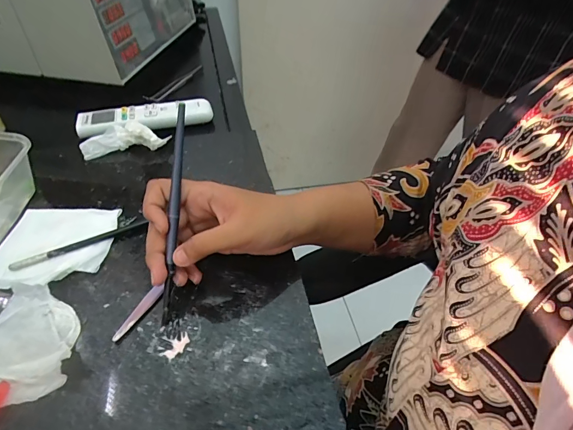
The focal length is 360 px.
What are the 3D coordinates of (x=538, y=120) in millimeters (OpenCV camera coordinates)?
(123, -46, 176)

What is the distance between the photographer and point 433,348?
8.09 inches

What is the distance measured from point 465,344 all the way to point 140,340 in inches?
8.53

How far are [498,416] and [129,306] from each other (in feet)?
0.825

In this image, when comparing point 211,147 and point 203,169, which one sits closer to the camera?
point 203,169

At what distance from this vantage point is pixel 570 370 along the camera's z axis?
0.138m

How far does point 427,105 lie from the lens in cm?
108.9

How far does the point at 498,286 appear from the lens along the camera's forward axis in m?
0.179

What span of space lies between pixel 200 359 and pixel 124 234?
148 millimetres

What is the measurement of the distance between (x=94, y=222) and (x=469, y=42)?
0.965 meters

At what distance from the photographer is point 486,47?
84.5 centimetres

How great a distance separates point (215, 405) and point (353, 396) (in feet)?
0.660

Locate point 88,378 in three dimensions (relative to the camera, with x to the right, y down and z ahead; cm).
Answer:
(-13.4, 11.1, 24.3)

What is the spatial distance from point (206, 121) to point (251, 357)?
36.1 centimetres

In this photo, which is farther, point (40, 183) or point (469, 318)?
point (40, 183)

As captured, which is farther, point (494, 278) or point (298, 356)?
point (298, 356)

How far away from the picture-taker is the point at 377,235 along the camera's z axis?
0.344 metres

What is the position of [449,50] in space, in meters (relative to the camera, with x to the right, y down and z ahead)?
(0.417, -0.420, 0.921)

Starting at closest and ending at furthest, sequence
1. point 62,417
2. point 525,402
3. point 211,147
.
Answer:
point 525,402, point 62,417, point 211,147

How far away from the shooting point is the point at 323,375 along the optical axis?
0.251 meters

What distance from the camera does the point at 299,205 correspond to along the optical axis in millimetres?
311

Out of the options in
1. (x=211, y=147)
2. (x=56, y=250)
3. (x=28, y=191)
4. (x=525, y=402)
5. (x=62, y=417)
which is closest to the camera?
(x=525, y=402)

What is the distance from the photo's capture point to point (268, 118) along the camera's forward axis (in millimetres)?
1389
